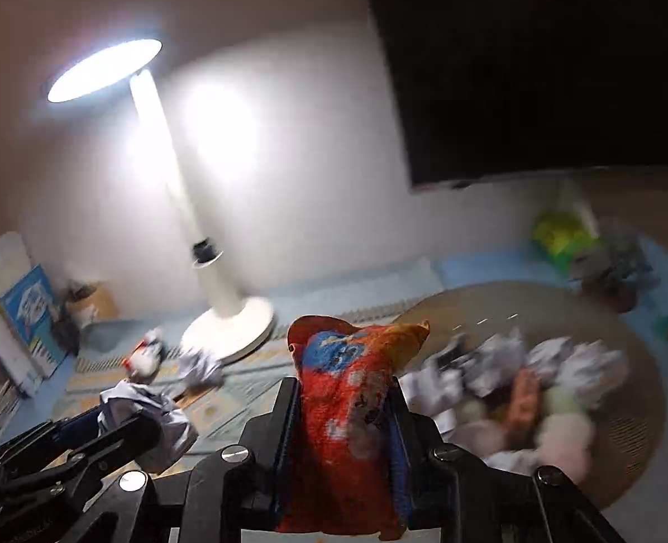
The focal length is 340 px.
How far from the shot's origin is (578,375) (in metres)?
0.23

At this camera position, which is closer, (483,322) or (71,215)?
(483,322)

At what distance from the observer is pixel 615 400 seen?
19.9cm

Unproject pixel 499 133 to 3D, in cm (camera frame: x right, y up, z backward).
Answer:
(20.4, 17.6, -37.0)

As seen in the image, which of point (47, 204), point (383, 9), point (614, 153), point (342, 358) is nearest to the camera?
point (342, 358)

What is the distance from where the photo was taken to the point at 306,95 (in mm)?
453

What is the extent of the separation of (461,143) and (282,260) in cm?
33.5

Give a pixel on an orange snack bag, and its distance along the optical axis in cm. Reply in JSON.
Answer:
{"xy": [349, 423], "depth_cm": 9.0}

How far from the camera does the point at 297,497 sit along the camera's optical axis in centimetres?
8.4

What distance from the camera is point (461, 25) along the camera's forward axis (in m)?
0.31

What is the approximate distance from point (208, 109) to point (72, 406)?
539 mm

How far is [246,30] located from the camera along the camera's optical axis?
1.300 ft

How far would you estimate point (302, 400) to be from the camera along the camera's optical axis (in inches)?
4.13

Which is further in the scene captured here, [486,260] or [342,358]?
[486,260]

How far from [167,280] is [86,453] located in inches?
19.43

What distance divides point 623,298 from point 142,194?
76.9cm

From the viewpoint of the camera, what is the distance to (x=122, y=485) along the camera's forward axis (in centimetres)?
5.7

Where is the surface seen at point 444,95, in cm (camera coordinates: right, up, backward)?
(12.9, 21.1, -35.7)
